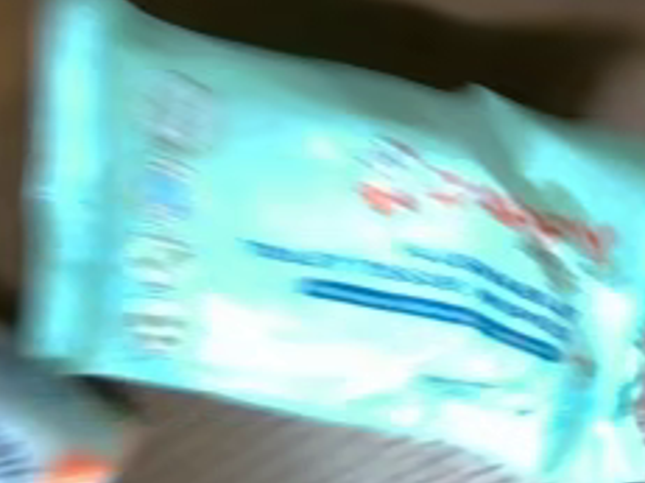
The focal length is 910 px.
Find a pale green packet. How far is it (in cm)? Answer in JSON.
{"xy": [353, 247], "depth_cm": 16.0}
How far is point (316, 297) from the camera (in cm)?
16.6
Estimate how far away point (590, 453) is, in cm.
16.5
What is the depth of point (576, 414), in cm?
16.3
